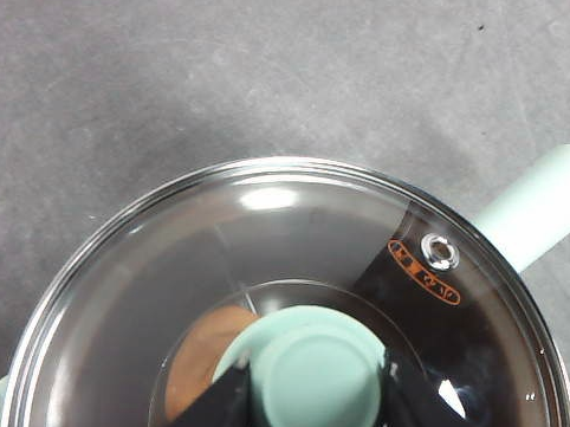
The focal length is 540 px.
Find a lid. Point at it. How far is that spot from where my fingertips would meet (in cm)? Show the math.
Where the fingertips would meet: at (321, 372), depth ≈ 12.3 cm
Lid: at (235, 243), depth ≈ 17.6 cm
Ahead = object depth − fingertip depth = 17.6 − 12.3 = 5.3 cm
Right of the fingertips ≈ -2.8 cm
Down from the fingertips ≈ -3.0 cm
Total distance = √(ahead² + right² + down²) = √(5.3² + (-2.8)² + (-3.0)²) = 6.7 cm
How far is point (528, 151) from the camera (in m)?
0.36
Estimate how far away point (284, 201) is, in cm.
17.5
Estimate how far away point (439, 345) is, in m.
0.18
